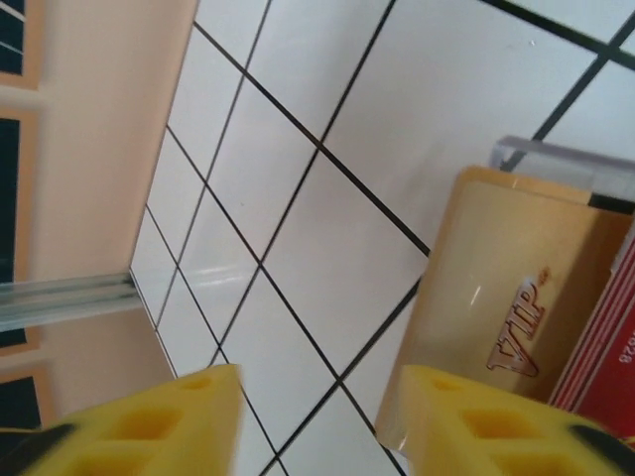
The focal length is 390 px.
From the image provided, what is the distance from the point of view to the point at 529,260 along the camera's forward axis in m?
0.10

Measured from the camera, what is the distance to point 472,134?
6.55 inches

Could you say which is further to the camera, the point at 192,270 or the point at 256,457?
the point at 192,270

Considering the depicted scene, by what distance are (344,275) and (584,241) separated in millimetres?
142

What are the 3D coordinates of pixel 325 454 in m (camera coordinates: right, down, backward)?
(0.006, 0.135, -0.245)

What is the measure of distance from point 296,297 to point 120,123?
280 mm

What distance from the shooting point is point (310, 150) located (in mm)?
240

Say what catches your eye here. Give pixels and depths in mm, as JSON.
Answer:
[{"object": "red card", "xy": [605, 347], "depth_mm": 90}, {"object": "tan card", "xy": [496, 307], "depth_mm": 103}]

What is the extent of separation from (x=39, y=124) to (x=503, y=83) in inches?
15.48

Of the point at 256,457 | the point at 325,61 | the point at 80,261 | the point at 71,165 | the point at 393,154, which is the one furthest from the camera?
the point at 80,261

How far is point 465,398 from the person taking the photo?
0.07 meters

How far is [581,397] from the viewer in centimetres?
9.4

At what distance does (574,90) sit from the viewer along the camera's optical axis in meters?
0.14

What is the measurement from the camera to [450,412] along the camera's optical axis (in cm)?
6.9

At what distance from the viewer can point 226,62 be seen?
0.30 m

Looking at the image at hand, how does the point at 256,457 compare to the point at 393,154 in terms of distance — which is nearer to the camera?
the point at 393,154

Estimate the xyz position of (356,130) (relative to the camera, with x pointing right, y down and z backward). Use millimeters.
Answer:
(22, -60, -213)

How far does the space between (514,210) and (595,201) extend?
0.02 meters
